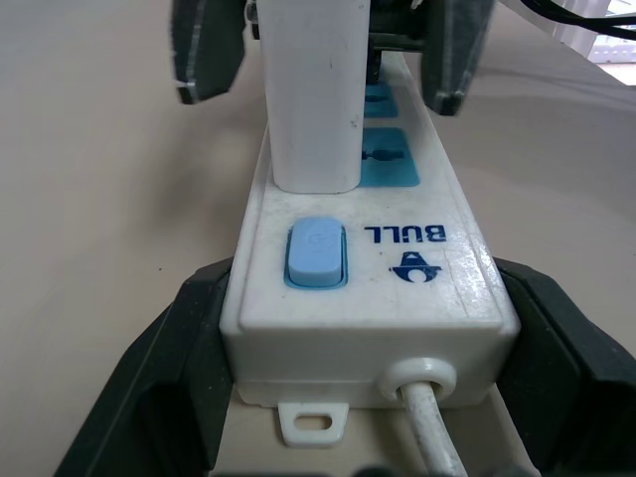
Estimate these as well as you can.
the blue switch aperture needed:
1.2 centimetres.
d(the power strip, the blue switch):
1.8 centimetres.
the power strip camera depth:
7.6 centimetres.
